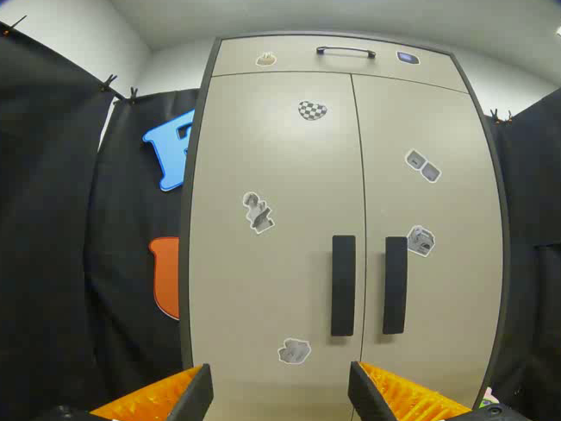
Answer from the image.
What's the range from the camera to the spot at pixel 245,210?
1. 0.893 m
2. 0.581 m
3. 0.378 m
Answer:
3.
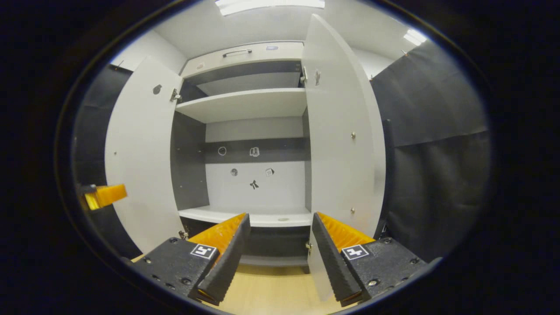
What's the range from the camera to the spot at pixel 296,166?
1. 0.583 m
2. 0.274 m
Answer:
1.
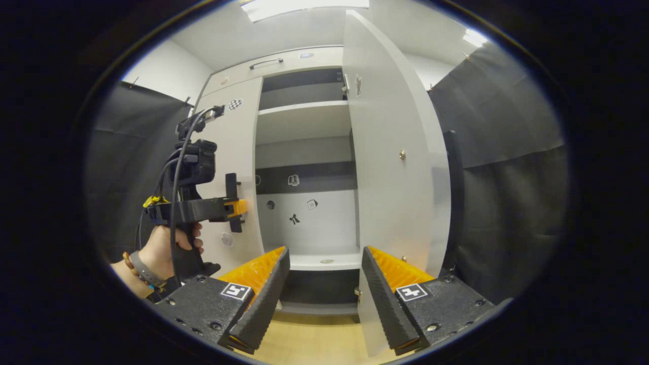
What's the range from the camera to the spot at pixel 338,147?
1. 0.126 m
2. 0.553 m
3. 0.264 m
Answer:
2.
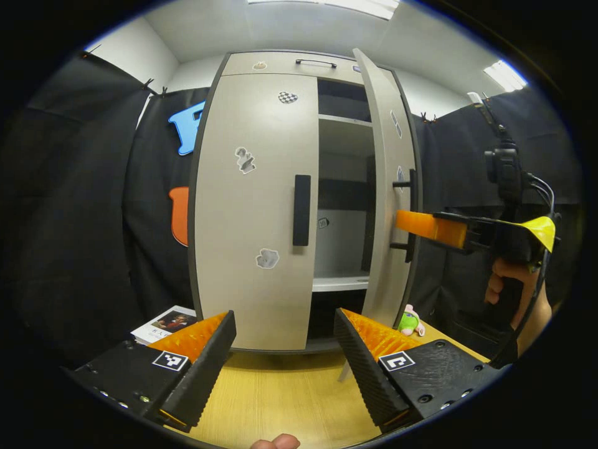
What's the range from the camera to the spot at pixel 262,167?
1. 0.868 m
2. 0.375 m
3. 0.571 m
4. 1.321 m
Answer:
2.
